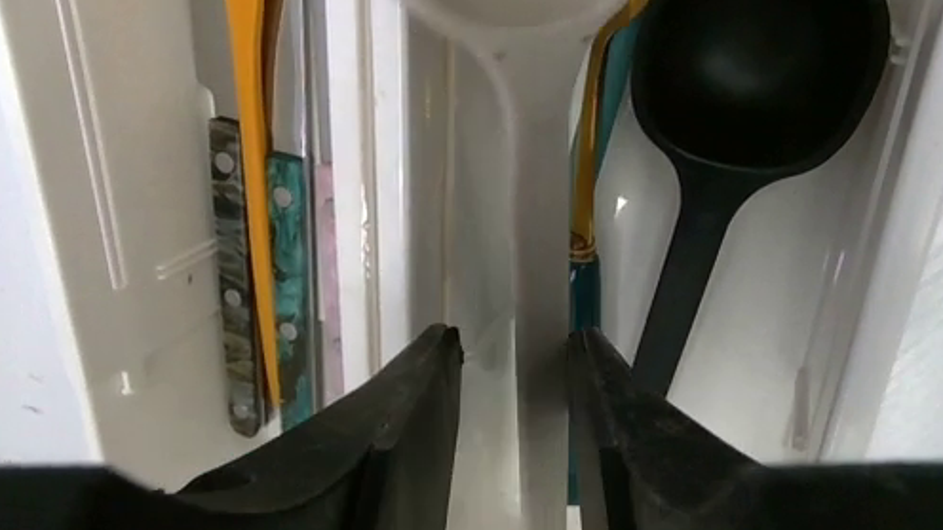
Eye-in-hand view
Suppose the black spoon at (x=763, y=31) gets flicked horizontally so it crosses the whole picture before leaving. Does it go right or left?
Left.
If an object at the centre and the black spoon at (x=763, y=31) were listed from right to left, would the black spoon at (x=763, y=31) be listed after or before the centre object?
Before.
